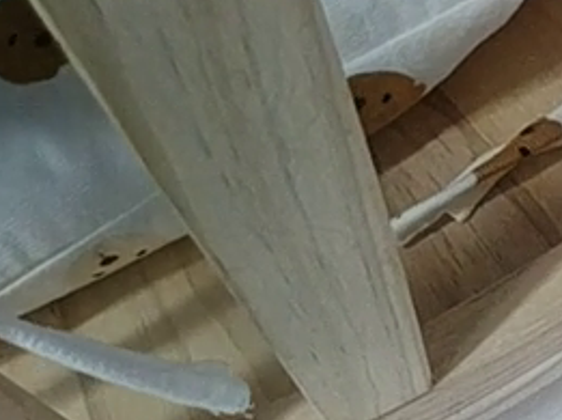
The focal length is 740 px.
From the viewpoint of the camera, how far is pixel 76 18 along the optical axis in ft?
0.211

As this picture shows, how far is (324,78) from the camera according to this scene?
0.082 metres

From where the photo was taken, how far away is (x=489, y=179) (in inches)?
8.45

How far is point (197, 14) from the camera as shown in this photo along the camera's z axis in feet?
0.227

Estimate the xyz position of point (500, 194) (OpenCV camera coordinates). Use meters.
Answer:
(0.066, -0.003, 0.218)

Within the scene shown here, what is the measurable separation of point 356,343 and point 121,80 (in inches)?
3.05

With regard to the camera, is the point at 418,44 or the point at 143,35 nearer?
the point at 143,35

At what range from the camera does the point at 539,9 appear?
9.84 inches

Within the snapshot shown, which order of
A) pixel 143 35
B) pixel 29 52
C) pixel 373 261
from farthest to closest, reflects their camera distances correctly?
1. pixel 29 52
2. pixel 373 261
3. pixel 143 35

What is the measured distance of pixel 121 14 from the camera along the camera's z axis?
0.066 metres

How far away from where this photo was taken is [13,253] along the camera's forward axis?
7.77 inches

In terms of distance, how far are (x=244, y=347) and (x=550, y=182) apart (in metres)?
0.103

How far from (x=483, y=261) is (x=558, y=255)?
0.116 feet

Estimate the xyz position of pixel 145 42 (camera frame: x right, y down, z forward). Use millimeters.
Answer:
(-13, -16, 69)

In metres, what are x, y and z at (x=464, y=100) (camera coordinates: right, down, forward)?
(0.062, -0.035, 0.241)

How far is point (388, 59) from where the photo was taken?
19.4 cm

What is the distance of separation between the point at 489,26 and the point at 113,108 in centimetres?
15.1

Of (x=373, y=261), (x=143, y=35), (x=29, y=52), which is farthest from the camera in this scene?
(x=29, y=52)

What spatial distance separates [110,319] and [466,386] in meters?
0.115

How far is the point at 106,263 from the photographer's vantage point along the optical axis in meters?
0.212

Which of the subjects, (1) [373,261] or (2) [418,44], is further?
(2) [418,44]

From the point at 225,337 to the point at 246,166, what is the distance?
138mm

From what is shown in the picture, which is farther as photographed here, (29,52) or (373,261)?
(29,52)
